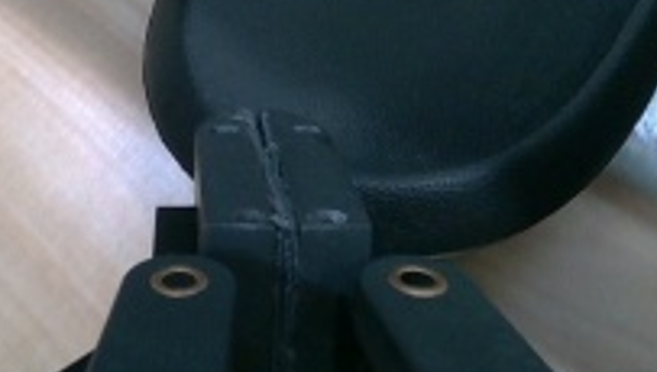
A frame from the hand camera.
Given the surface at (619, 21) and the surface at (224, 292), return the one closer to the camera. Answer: The surface at (224, 292) is nearer the lens.
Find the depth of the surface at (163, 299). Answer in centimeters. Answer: Somewhere near 6.8 cm.
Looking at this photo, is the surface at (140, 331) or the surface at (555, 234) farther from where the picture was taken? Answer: The surface at (555, 234), by depth.
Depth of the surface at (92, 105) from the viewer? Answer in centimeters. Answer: The camera is 16.0 cm from the surface at (92, 105).
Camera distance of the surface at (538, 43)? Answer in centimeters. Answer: About 10.0 cm.
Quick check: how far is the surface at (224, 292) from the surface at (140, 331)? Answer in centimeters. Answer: It comes to 1.0 cm.
